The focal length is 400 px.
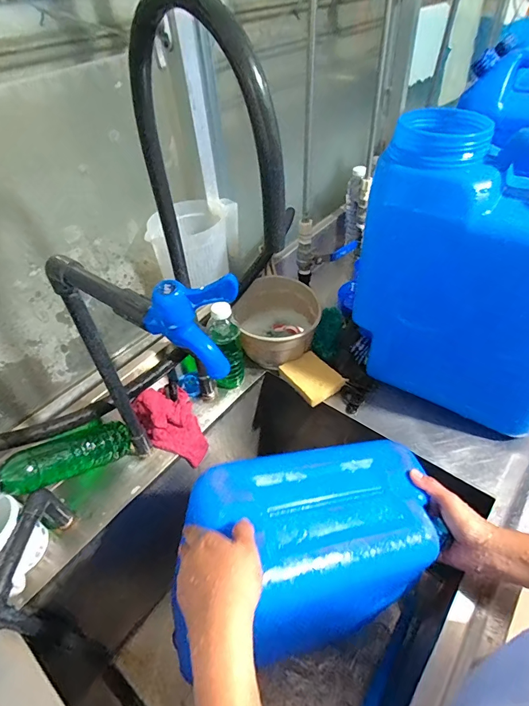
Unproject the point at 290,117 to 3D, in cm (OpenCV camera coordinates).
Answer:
(6.3, -58.1, 97.9)

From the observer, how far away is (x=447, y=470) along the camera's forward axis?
0.607 m

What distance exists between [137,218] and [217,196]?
155 mm

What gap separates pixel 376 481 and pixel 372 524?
63 mm

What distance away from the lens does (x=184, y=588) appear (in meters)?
0.347

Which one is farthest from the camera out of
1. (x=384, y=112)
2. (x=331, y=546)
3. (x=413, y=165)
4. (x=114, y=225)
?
(x=384, y=112)

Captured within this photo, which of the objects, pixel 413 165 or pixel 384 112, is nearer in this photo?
pixel 413 165

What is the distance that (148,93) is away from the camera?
1.272 feet

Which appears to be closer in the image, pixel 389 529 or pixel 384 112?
pixel 389 529

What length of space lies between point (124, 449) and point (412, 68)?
48.83 inches

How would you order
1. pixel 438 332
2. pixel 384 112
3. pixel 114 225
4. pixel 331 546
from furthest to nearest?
1. pixel 384 112
2. pixel 114 225
3. pixel 438 332
4. pixel 331 546

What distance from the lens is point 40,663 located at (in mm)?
465

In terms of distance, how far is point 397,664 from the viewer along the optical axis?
0.719 m

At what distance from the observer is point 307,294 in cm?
78.9

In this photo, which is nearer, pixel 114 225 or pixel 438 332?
pixel 438 332

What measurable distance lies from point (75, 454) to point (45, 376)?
0.652ft

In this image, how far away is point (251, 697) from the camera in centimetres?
27.9

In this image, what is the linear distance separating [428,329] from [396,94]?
862mm

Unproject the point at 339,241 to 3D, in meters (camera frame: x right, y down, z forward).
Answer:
(0.196, -0.291, 1.033)

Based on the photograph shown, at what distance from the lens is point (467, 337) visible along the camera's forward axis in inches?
21.69

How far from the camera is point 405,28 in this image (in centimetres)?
101.1

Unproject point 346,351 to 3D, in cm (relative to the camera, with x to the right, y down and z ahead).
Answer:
(15.7, -0.3, 75.5)

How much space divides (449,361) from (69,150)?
637 millimetres
